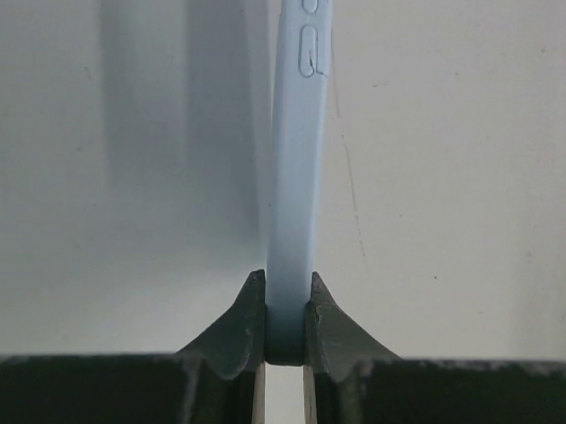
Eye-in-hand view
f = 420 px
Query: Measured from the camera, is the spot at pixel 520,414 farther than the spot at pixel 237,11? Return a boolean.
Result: false
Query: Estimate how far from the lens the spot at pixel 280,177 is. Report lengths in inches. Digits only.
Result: 4.2
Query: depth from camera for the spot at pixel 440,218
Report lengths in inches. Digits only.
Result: 9.2
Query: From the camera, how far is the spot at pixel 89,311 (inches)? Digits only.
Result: 6.4
